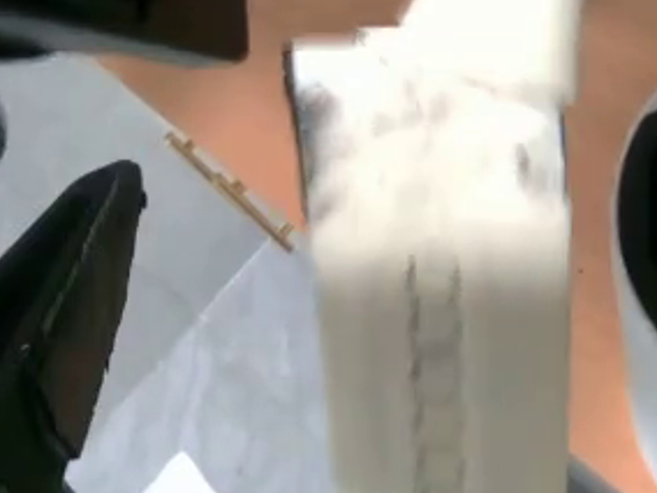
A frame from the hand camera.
**Question:** Which object has the greater depth, the spot at (179, 102) or the spot at (540, 429)?
**Answer:** the spot at (179, 102)

**Question:** Which object has the greater depth, the spot at (443, 234) or the spot at (285, 390)?
**Answer:** the spot at (285, 390)

**Question:** Which object has the greater depth, the spot at (484, 63) or the spot at (197, 297)?
**Answer:** the spot at (197, 297)

**Question:** Compute the depth of the spot at (560, 207) in camera coordinates. Report lengths in inches. Roughly is fine.
**Answer:** 5 inches

**Question:** Any idea how far the spot at (285, 390) is from the spot at (197, 297), in inches? Roughly is fine.
**Answer:** 10 inches

